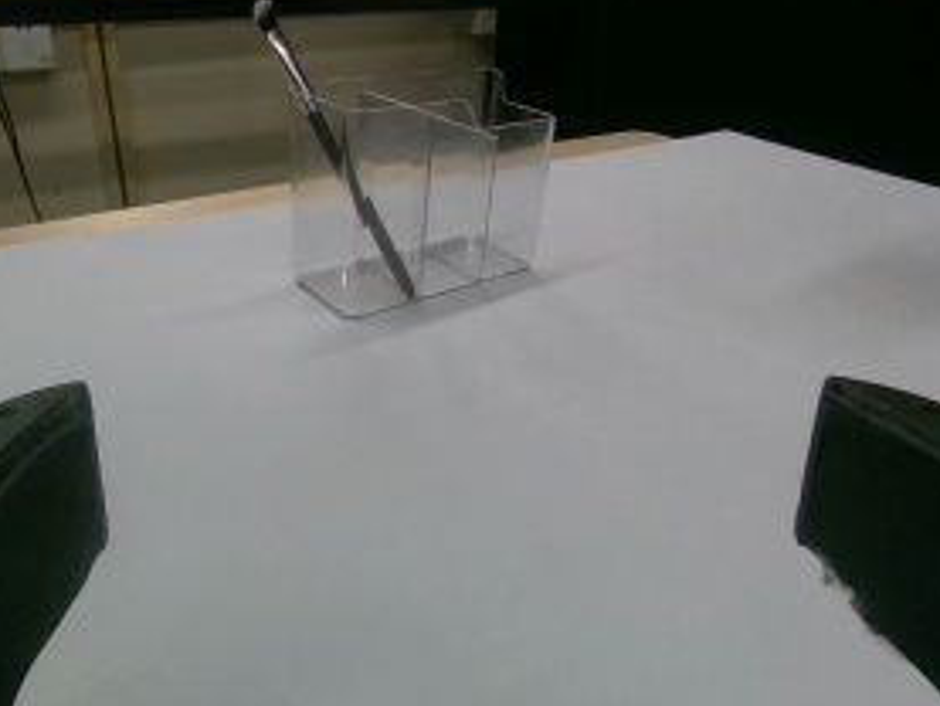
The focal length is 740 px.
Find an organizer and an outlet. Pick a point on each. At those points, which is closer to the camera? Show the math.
Organizer: pixel (442, 147), depth ≈ 34.0 cm
Outlet: pixel (18, 45), depth ≈ 126.3 cm
Depths: 34.0 < 126.3
Closer to the camera: organizer
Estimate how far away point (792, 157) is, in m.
0.63
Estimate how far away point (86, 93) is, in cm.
138.3
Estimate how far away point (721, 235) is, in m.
0.47
